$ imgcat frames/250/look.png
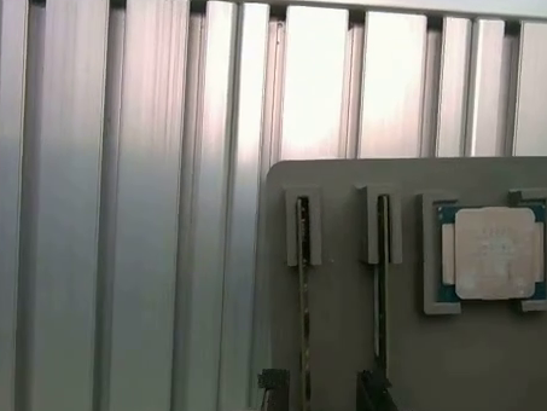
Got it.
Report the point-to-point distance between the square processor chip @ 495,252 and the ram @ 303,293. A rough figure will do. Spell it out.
Nine centimetres
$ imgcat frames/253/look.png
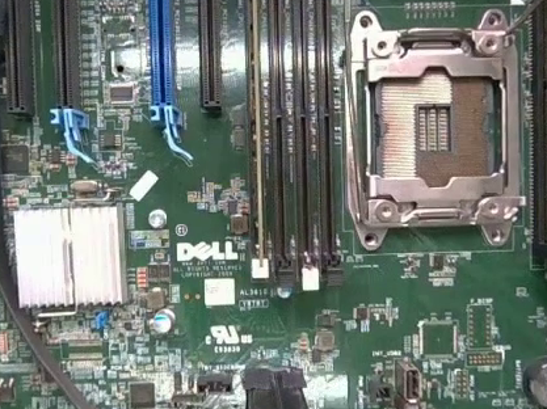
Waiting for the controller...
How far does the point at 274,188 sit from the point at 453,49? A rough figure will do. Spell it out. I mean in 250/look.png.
Twelve centimetres
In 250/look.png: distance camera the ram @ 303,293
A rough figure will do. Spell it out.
Twenty-two centimetres
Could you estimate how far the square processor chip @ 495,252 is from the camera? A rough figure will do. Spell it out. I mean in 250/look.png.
Twenty-two centimetres
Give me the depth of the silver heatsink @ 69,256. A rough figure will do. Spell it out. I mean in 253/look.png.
Twenty-one centimetres
